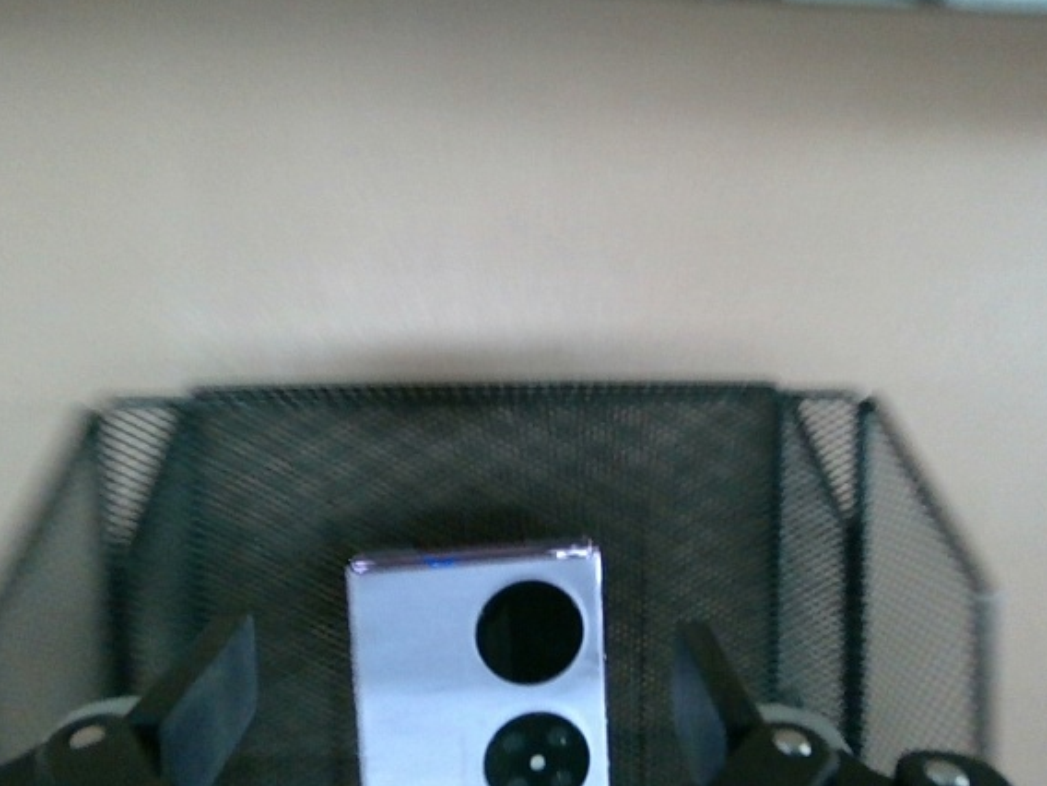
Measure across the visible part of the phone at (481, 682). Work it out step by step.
Real span ≈ 7.4 cm
Endpoints: (355, 688), (603, 677)
Apparent span = sqrt((603 - 355)^2 + (688 - 677)^2) = 248 px
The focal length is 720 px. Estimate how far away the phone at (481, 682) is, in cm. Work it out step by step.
Distance = focal length * real span / apparent span = 720 * 7.4 / 248 = 21.5 cm
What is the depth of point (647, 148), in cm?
30.2
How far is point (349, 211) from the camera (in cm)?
28.9
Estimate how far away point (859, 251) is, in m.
0.314
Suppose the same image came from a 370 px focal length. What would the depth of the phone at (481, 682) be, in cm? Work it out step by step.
Distance = focal length * real span / apparent span = 370 * 7.4 / 248 = 11.0 cm
